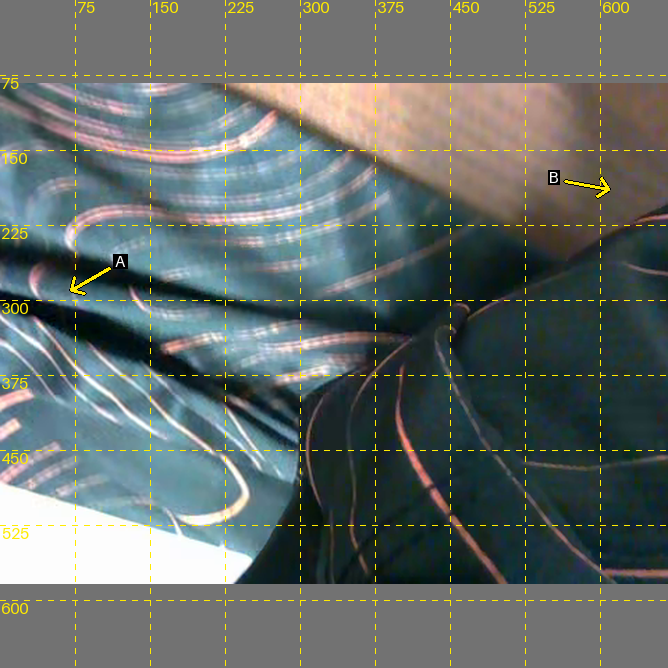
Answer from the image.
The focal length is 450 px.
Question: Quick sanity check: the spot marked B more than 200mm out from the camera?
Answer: No

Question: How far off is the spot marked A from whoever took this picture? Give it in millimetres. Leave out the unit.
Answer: 145

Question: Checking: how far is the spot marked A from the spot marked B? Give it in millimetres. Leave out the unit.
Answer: 167

